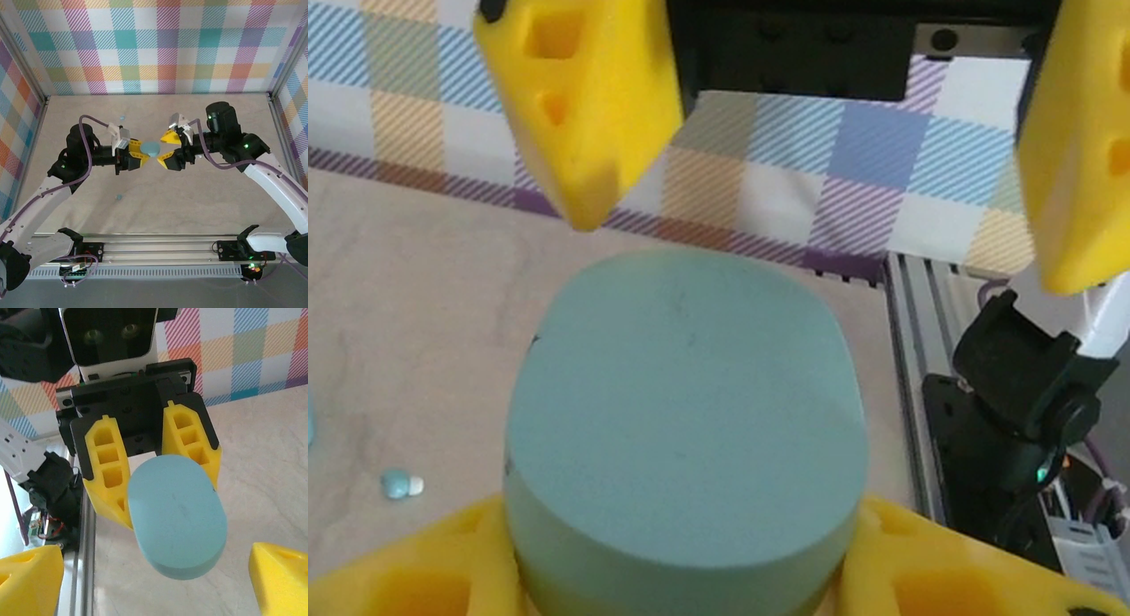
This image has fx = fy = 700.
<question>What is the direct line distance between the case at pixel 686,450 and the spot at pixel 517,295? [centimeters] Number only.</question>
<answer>58.7</answer>
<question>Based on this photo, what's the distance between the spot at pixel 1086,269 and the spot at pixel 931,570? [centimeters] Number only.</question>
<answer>4.9</answer>
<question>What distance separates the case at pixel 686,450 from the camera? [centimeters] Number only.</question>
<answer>6.8</answer>
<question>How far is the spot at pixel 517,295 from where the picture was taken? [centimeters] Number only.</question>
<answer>62.7</answer>
